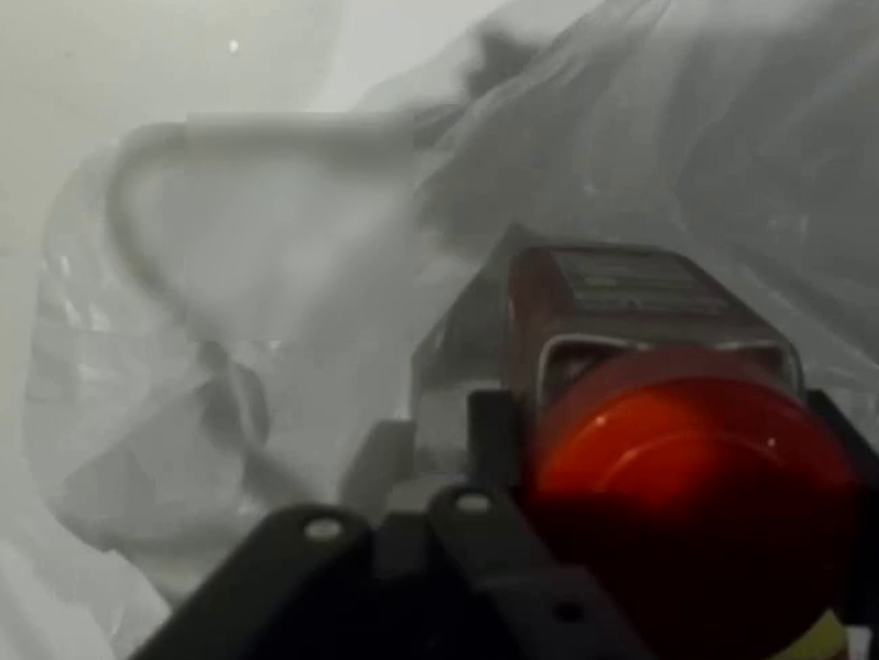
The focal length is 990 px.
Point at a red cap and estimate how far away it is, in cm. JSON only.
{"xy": [690, 487], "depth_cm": 13.2}
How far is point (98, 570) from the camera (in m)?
0.289
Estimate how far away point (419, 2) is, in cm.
23.8
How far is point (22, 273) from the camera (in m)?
0.258
